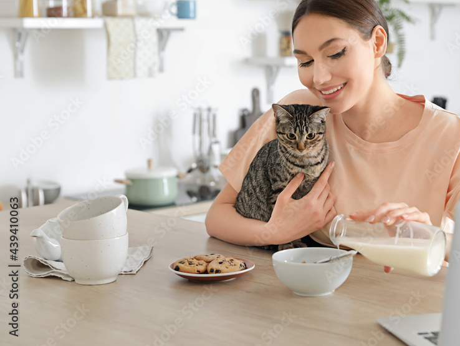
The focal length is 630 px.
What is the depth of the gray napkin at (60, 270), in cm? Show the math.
Edges: (22, 268), (150, 257)
Real size ~ 23.5 cm
Apparent size = sqrt((150 - 22)**2 + (268 - 257)**2) = 128 px
Depth = focal length * real size / apparent size = 630 * 23.5 / 128 = 115.7 cm
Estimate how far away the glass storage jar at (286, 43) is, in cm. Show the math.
Edges: (285, 30), (285, 56)
Real size ~ 13.2 cm
Apparent size = 56 - 30 = 26 px
Depth = focal length * real size / apparent size = 630 * 13.2 / 26 = 319.8 cm
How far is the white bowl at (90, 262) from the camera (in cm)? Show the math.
Edges: (61, 254), (127, 254)
Real size ~ 11.2 cm
Apparent size = 127 - 61 = 66 px
Depth = focal length * real size / apparent size = 630 * 11.2 / 66 = 106.9 cm
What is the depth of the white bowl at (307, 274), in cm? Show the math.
Edges: (272, 264), (352, 264)
Real size ~ 12.6 cm
Apparent size = 352 - 272 = 80 px
Depth = focal length * real size / apparent size = 630 * 12.6 / 80 = 99.2 cm
